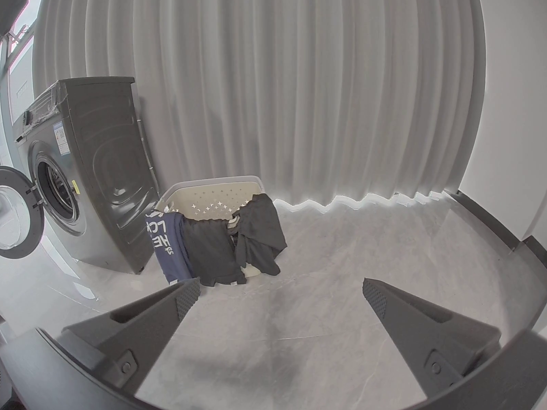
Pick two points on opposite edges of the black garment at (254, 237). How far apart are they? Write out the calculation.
Real size ~ 14.1 cm
Endpoints: (236, 241), (282, 231)
Size in pixels = sqrt((282 - 236)**2 + (241 - 231)**2) = 47 px
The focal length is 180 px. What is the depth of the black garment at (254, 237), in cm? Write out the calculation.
Distance = focal length * real size / size in pixels = 180 * 14.1 / 47 = 54.0 cm
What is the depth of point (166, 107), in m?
0.86
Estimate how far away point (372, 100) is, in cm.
83.4
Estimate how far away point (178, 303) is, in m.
0.07
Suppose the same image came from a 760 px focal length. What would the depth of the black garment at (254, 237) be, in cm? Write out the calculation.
Distance = focal length * real size / size in pixels = 760 * 14.1 / 47 = 228.0 cm
